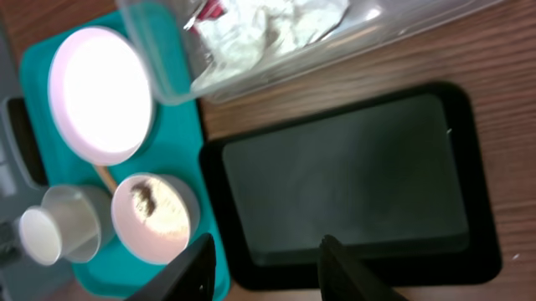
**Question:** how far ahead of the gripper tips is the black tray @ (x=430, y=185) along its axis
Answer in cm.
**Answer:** 16.3 cm along the approach axis.

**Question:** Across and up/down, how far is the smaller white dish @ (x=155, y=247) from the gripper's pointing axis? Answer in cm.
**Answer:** The in-plane displacement from the gripper axis to the smaller white dish @ (x=155, y=247) amounts to 15.0 cm left and 20.1 cm down.

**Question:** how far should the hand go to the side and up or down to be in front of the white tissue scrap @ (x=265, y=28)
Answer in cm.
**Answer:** Shift it 0.2 cm left and 6.9 cm up.

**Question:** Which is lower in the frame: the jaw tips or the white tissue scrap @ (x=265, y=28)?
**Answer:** The jaw tips are lower in the frame.

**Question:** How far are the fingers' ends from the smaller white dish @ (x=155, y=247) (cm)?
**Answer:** Roughly 32.3 cm.

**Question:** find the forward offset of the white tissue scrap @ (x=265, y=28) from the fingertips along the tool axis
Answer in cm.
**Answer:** The white tissue scrap @ (x=265, y=28) is 20.7 cm ahead.

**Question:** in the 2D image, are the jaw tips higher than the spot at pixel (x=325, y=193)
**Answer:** No.

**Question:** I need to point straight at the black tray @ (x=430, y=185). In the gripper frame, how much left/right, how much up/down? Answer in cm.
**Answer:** In the gripper's frame, pointing the fingers straight at the black tray @ (x=430, y=185) calls for a shift of 16.6 cm right and 7.5 cm down.

